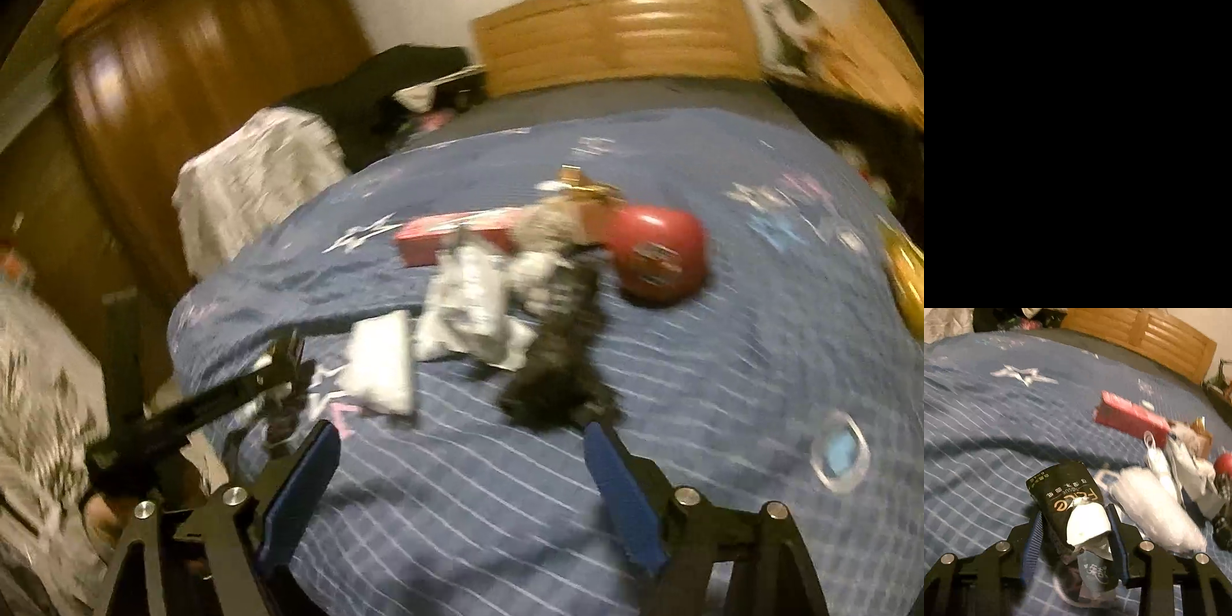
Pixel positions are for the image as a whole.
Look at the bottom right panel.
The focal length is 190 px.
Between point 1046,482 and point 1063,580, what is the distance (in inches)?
2.70

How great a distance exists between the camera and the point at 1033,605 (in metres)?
0.092

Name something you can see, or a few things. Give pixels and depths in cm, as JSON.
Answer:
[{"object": "red box", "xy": [1130, 419], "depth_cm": 28.2}, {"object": "red round tin", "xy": [1230, 468], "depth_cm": 24.7}, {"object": "dark crumpled scrap", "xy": [1231, 530], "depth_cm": 16.1}, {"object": "blue checked bedspread", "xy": [951, 434], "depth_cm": 14.8}, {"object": "black tissue packet", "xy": [1066, 498], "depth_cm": 10.0}, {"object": "white face mask", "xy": [1154, 508], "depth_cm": 15.6}]

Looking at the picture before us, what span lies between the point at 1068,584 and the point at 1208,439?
1.113ft

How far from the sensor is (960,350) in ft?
1.444

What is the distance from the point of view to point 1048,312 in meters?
1.291

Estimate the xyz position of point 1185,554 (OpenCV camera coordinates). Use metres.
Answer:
(0.099, 0.084, 0.138)

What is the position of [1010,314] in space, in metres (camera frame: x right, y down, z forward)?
(-0.584, -1.290, 1.198)

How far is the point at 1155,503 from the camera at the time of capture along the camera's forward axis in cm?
15.8

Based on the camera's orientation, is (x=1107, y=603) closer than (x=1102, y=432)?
Yes

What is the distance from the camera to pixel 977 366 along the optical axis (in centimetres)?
35.6

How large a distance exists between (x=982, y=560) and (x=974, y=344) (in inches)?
28.88

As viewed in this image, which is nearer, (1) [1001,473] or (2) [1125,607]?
(2) [1125,607]

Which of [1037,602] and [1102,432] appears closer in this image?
[1037,602]

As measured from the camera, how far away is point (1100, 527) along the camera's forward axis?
0.288 feet

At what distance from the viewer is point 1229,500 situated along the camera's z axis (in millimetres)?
195

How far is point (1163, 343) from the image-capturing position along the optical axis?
54.82 inches

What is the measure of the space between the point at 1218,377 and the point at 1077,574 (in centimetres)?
207.8
